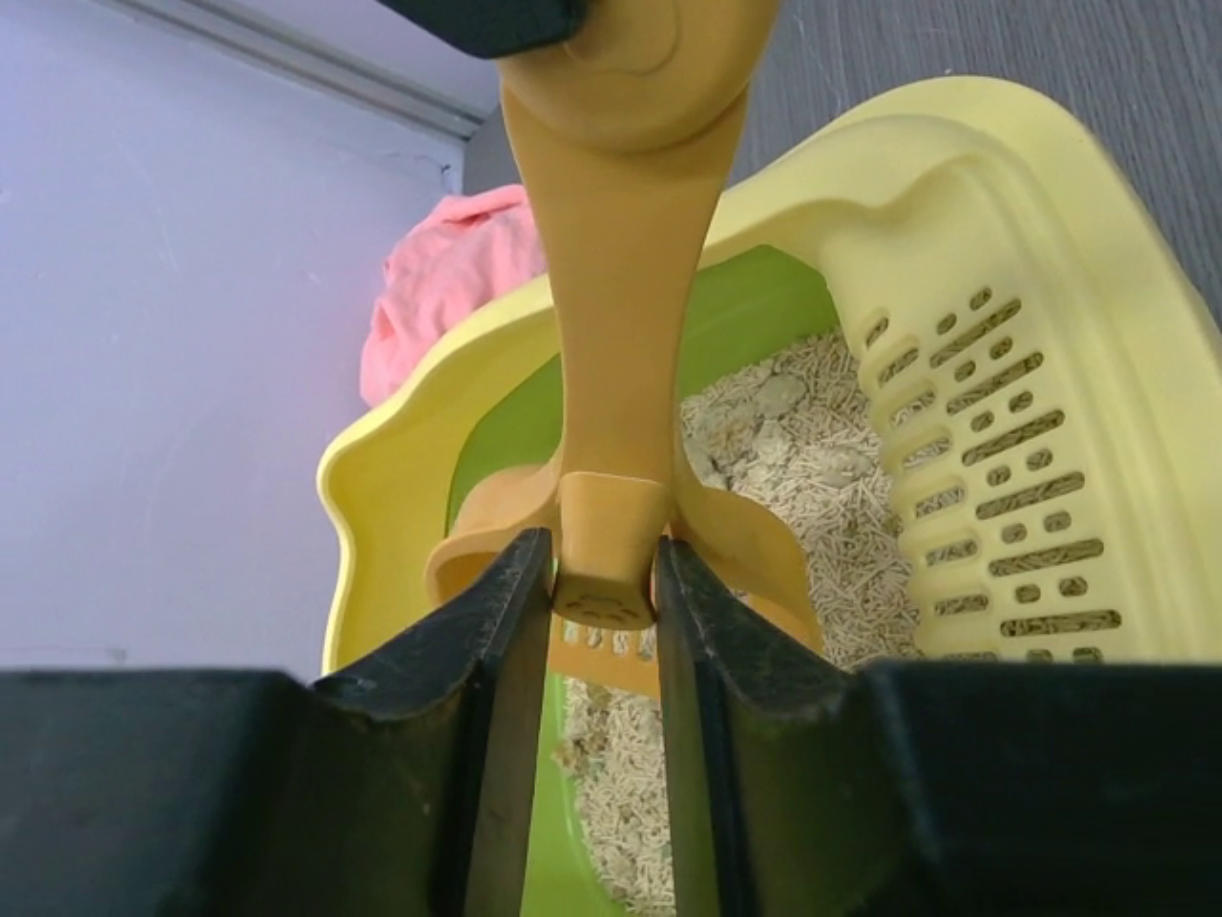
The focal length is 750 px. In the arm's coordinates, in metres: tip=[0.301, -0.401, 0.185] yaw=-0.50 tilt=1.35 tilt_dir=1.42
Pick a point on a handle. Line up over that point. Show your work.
Handle: at (621, 287)
Going straight down, the gripper lands at: (776, 567)
Error right in the picture ≈ 0.048 m (measured in the arm's xy plane; from this camera angle, the point appears left of the landing spot)
Error up in the picture ≈ 0.027 m
Picture right, in the arm's axes = (cos(yaw), sin(yaw)) = (cos(-0.50), sin(-0.50)) = (0.878, -0.479)
Picture up, in the arm's axes = (-sin(yaw), cos(yaw)) = (0.479, 0.878)
Move = error right · picture right + error up · picture up = 0.048 · (0.878, -0.479) + 0.027 · (0.479, 0.878) = (0.055, 0.001) m
New position = tip + move = (0.301, -0.401) + (0.055, 0.001) = (0.356, -0.400) m
Length of the move = √(0.055² + 0.001²) = 0.055 m
Lined up already (within 0.02 m)? 0.055 ≥ 0.02, so no
